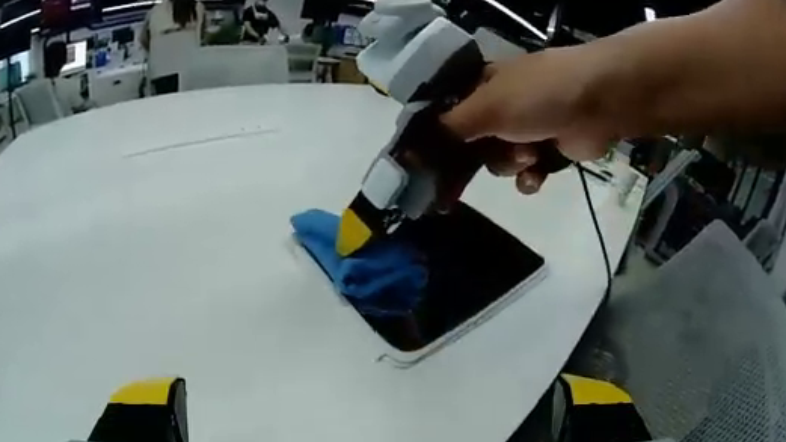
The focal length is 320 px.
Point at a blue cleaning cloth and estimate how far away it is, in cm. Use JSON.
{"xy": [386, 275], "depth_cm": 24.0}
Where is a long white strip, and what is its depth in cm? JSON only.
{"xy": [504, 6], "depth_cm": 333.9}
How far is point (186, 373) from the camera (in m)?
0.17
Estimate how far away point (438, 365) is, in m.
0.21
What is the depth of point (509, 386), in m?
0.20
